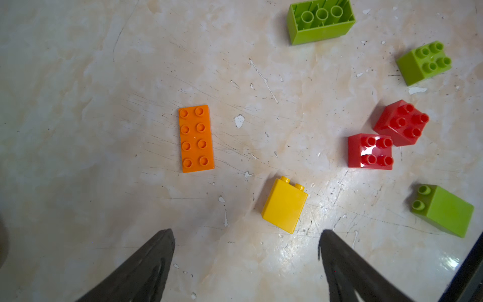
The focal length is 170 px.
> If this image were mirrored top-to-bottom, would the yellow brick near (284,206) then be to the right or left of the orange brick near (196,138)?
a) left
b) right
b)
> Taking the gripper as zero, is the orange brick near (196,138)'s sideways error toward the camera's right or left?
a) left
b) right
a)
